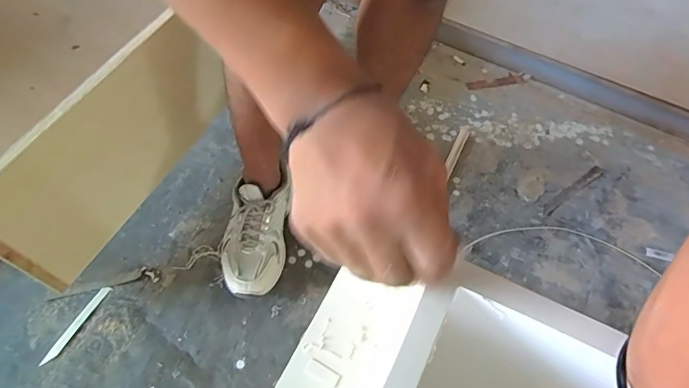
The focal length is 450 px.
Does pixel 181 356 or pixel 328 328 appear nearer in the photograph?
pixel 328 328

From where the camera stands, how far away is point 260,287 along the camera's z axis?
743 mm

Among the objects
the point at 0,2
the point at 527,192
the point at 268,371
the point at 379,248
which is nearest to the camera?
the point at 379,248

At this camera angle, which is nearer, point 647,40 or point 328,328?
point 328,328

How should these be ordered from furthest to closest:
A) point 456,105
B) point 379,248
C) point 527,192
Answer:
point 456,105 → point 527,192 → point 379,248

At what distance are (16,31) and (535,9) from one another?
4.211 feet

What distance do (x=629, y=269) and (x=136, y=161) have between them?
34.80 inches

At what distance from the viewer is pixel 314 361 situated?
0.991 ft

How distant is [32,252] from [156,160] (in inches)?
9.10

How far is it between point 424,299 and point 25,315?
0.762 m

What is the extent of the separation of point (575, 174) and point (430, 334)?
0.805 m

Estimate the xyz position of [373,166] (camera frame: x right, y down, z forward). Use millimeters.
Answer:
(14, -14, 223)

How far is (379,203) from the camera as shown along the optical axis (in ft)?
0.705

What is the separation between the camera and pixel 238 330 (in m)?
0.753

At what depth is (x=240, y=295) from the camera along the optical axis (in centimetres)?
73.5

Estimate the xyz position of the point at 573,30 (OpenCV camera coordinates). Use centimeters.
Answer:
(56.5, -40.4, 111.9)

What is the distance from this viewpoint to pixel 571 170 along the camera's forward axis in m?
0.941

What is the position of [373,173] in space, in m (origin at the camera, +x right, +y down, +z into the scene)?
(0.014, -0.010, 0.221)

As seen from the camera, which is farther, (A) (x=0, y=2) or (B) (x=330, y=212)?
(A) (x=0, y=2)

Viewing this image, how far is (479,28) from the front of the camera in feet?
3.673

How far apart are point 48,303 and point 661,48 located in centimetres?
139.0

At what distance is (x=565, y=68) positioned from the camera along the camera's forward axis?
42.07 inches

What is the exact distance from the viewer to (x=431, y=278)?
0.778 ft
